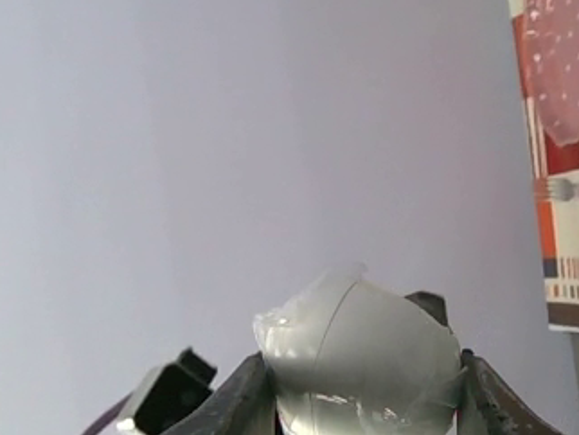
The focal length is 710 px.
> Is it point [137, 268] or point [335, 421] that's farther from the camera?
point [137, 268]
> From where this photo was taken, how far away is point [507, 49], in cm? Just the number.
86.4
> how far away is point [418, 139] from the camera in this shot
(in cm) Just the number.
85.9
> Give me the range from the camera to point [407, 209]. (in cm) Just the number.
85.1
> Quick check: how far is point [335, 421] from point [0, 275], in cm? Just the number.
81.7
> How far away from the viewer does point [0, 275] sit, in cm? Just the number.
87.0
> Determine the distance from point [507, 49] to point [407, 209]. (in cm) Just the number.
23.8
